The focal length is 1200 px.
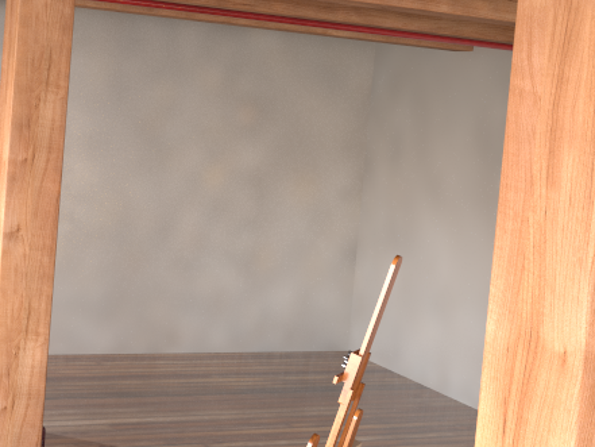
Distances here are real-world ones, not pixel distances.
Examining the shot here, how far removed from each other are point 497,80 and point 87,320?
14.4 feet

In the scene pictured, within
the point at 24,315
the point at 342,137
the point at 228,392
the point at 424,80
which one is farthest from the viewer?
the point at 342,137

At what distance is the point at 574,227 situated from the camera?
85.8 inches

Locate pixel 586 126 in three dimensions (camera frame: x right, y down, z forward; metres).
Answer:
(0.52, -0.18, 2.16)

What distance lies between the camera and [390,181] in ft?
39.2

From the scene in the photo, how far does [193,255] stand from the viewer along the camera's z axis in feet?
38.3

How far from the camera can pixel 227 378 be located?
427 inches

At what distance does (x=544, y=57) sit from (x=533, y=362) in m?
0.58

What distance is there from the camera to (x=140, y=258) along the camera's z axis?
1142cm

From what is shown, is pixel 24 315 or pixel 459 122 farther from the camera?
pixel 459 122

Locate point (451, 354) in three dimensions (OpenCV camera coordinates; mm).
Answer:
(1391, 1181, 10927)

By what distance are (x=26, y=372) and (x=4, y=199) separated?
0.92 metres

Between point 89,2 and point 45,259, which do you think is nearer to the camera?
point 45,259

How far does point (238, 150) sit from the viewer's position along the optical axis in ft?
38.5

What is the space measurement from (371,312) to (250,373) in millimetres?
1661

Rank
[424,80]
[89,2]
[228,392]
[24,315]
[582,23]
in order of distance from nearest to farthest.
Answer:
1. [582,23]
2. [24,315]
3. [89,2]
4. [228,392]
5. [424,80]

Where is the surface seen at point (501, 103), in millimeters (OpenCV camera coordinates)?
(1763, -1042, 10362)

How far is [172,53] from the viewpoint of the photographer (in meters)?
11.3

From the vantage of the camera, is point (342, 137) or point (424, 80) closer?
point (424, 80)

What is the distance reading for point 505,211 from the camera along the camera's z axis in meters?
2.36

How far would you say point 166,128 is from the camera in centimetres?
1137

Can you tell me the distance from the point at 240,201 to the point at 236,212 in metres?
0.11

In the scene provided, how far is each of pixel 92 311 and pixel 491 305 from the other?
9.20m
